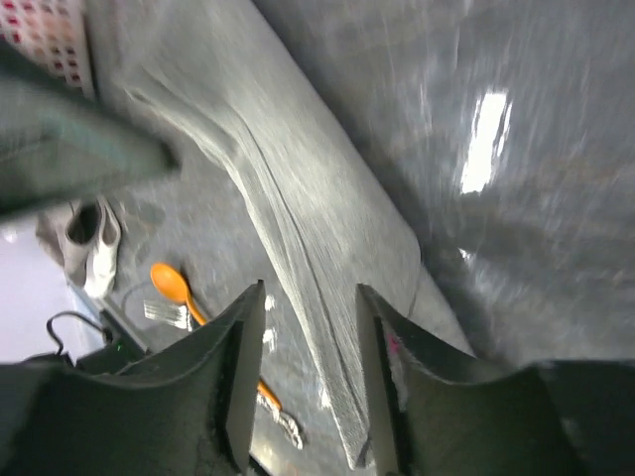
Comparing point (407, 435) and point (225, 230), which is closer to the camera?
point (407, 435)

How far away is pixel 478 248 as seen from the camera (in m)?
0.156

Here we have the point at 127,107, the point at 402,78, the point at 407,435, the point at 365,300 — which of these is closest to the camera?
the point at 407,435

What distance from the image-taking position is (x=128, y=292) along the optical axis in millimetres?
501

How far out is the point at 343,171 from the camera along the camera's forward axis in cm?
17.5

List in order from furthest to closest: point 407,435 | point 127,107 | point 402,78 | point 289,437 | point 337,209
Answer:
point 127,107, point 289,437, point 337,209, point 402,78, point 407,435

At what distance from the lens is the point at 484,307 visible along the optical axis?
0.161 meters

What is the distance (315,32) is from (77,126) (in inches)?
4.48

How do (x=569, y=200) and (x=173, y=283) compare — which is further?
(x=173, y=283)

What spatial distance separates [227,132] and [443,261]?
128 mm

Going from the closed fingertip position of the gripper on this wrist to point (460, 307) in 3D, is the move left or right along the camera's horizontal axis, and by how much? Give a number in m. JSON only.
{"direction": "right", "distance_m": 0.065}

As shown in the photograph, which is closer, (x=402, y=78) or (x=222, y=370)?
(x=222, y=370)

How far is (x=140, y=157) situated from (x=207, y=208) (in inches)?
6.72

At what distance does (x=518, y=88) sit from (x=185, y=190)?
10.04 inches

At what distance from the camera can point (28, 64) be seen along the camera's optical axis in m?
0.126

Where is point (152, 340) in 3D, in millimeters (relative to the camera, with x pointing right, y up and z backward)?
(-206, -128, -488)

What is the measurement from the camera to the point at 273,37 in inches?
7.51

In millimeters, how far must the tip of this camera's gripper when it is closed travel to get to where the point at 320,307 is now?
47

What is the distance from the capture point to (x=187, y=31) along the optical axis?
0.195 metres

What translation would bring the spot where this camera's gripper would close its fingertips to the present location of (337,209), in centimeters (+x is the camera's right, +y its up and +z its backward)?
(1.2, 3.4, -2.9)

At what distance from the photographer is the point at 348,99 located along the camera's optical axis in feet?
0.589

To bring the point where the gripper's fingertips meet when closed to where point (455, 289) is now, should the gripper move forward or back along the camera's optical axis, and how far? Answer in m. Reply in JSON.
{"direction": "forward", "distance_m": 0.019}

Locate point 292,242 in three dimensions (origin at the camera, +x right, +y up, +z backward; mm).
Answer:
(-12, -2, -195)

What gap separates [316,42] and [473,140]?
0.090 m

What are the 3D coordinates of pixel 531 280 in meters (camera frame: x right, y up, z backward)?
(0.081, -0.015, -0.145)

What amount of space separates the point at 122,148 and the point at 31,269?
2.477 feet

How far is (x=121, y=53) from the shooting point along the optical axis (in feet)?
1.071
